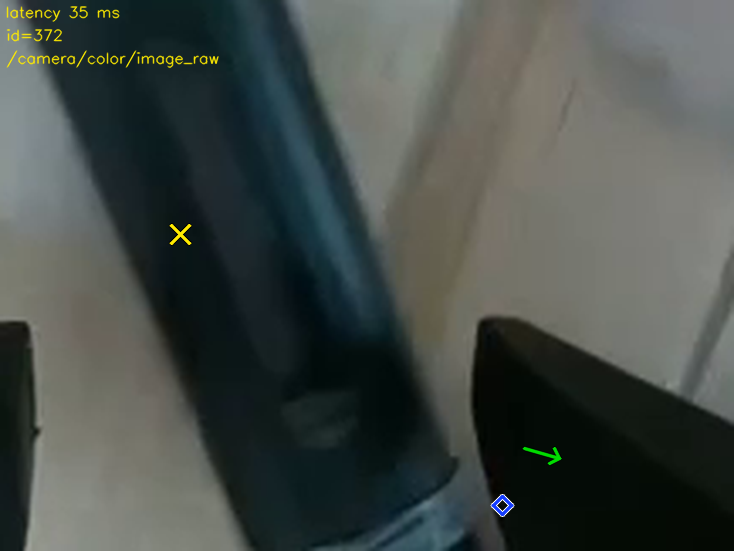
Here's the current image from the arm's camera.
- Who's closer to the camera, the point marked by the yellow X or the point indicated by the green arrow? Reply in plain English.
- The point indicated by the green arrow is closest.
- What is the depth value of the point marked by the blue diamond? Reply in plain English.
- About 10.5 cm from the camera.
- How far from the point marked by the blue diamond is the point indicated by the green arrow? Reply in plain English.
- ~1.4 cm
